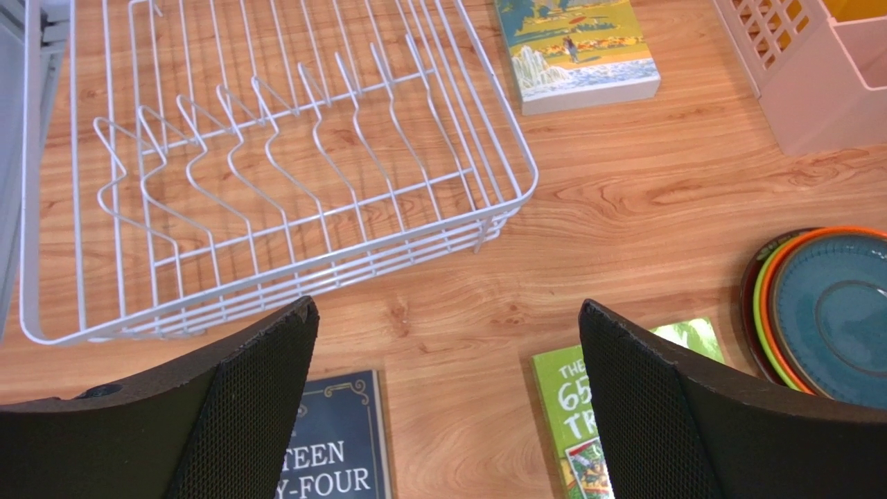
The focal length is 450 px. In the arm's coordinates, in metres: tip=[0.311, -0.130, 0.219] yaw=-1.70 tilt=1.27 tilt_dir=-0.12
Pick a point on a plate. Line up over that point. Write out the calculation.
Plate: pixel (829, 290)
Where the gripper would land: (458, 385)
Error right in the image ≈ 0.282 m
Error up in the image ≈ 0.067 m
Image right, in the arm's axes = (cos(yaw), sin(yaw)) = (cos(-1.70), sin(-1.70)) = (-0.129, -0.992)
Image up, in the arm's axes = (-sin(yaw), cos(yaw)) = (0.992, -0.129)
Move = error right × image right + error up × image up = 0.282 × (-0.129, -0.992) + 0.067 × (0.992, -0.129) = (0.030, -0.288) m
New position = tip + move = (0.311, -0.130) + (0.030, -0.288) = (0.341, -0.418) m
Distance to move = √(0.030² + (-0.288)²) = 0.290 m
Lined up already (within 0.02 m)? 0.290 ≥ 0.02, so no
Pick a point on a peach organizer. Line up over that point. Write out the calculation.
Peach organizer: pixel (808, 42)
Where the gripper would land: (458, 385)
Error right in the image ≈ 0.288 m
Error up in the image ≈ 0.261 m
Image right, in the arm's axes = (cos(yaw), sin(yaw)) = (cos(-1.70), sin(-1.70)) = (-0.129, -0.992)
Image up, in the arm's axes = (-sin(yaw), cos(yaw)) = (0.992, -0.129)
Move = error right × image right + error up × image up = 0.288 × (-0.129, -0.992) + 0.261 × (0.992, -0.129) = (0.222, -0.319) m
New position = tip + move = (0.311, -0.130) + (0.222, -0.319) = (0.533, -0.449) m
Distance to move = √(0.222² + (-0.319)²) = 0.389 m
Lined up already (within 0.02 m)? 0.389 ≥ 0.02, so no
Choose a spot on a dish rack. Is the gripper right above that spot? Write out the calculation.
Dish rack: pixel (300, 156)
Where the gripper would land: (458, 385)
Error right in the image ≈ -0.145 m
Error up in the image ≈ 0.202 m
Image right, in the arm's axes = (cos(yaw), sin(yaw)) = (cos(-1.70), sin(-1.70)) = (-0.129, -0.992)
Image up, in the arm's axes = (-sin(yaw), cos(yaw)) = (0.992, -0.129)
Move = error right × image right + error up × image up = -0.145 × (-0.129, -0.992) + 0.202 × (0.992, -0.129) = (0.219, 0.118) m
New position = tip + move = (0.311, -0.130) + (0.219, 0.118) = (0.530, -0.012) m
Distance to move = √(0.219² + 0.118²) = 0.249 m
Lined up (within 0.02 m)? 0.249 ≥ 0.02, so no
